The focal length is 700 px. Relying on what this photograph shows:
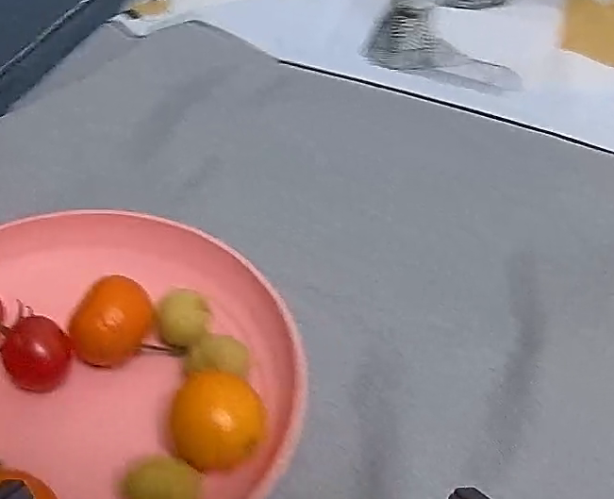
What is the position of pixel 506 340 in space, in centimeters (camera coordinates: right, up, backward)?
(9.9, -4.3, -34.0)

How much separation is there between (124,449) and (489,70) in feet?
1.330

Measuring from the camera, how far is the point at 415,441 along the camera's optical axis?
291 millimetres

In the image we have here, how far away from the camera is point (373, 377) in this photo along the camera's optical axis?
1.042 ft

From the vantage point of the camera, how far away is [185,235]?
341 millimetres

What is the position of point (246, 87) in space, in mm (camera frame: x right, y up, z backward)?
(-41, 114, -487)

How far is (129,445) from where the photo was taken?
0.898 feet

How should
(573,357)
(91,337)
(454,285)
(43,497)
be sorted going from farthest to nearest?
1. (454,285)
2. (573,357)
3. (91,337)
4. (43,497)

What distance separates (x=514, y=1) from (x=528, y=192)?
0.774 ft

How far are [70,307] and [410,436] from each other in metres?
0.168

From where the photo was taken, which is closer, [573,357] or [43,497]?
[43,497]

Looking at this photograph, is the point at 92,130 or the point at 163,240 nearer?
the point at 163,240

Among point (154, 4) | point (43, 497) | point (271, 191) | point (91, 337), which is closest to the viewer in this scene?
point (43, 497)

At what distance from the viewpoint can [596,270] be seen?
38.2 cm

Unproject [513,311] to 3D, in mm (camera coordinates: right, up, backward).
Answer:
(107, -30, -355)

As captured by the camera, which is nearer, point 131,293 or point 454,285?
point 131,293

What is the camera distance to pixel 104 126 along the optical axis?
428 mm

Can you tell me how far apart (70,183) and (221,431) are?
0.648 ft

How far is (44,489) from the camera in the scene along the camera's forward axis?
23.1cm

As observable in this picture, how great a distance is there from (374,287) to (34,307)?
17.0cm

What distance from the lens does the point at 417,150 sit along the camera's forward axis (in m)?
0.452

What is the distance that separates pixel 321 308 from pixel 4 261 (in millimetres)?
160

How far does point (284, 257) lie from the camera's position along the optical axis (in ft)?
1.221
